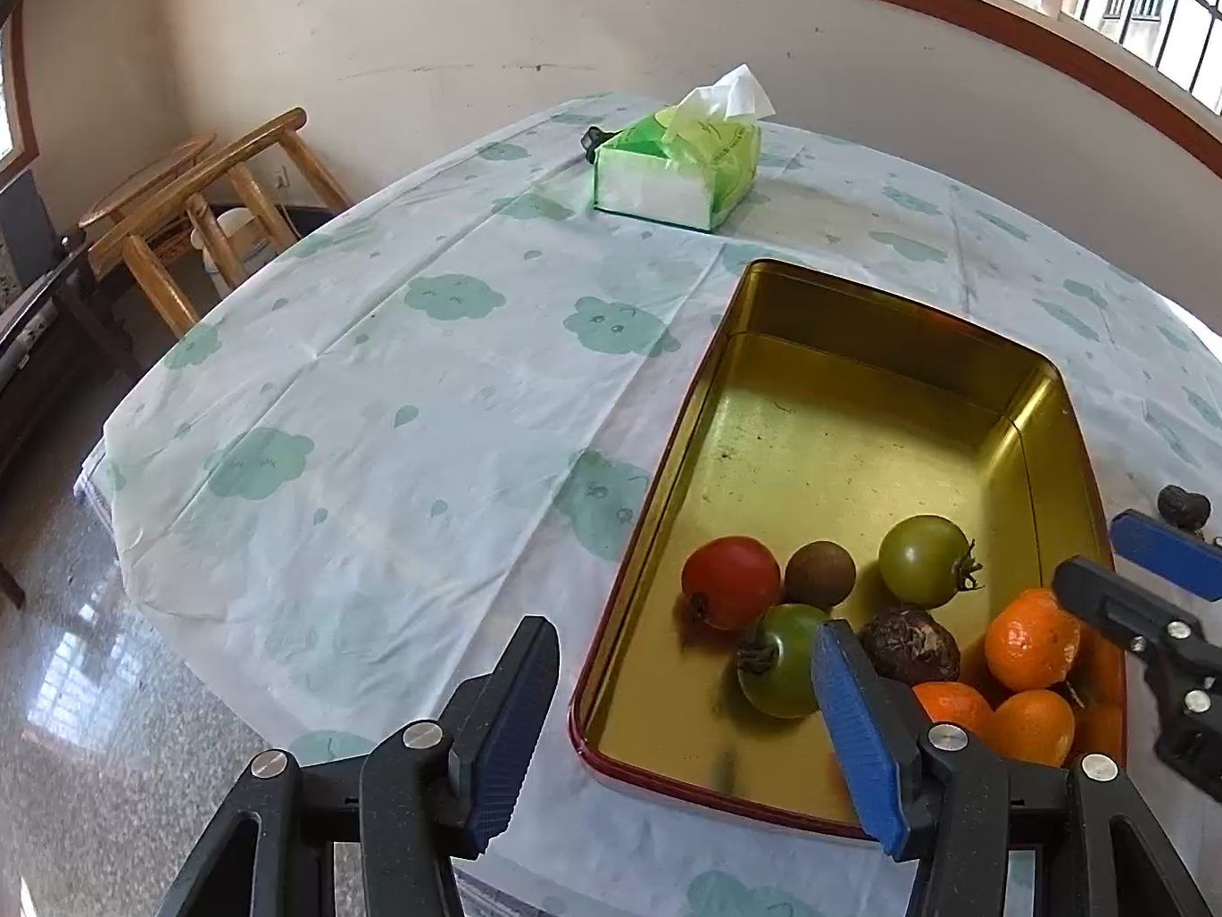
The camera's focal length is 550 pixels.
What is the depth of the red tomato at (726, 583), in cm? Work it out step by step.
Physical size ≈ 3.2 cm
Opposite edges: (693, 612), (767, 550)
Apparent size = √((767 - 693)² + (612 - 550)²) = 97 px
Distance from the camera = focal length × physical size / apparent size = 550 × 3.2 / 97 = 18.1 cm
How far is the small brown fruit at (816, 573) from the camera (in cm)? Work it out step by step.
Physical size ≈ 2.6 cm
Opposite edges: (785, 566), (854, 583)
Apparent size = √((854 - 785)² + (583 - 566)²) = 71 px
Distance from the camera = focal length × physical size / apparent size = 550 × 2.6 / 71 = 20.1 cm
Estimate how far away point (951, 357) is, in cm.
26.1
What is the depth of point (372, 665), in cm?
16.5
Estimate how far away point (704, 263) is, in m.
0.333
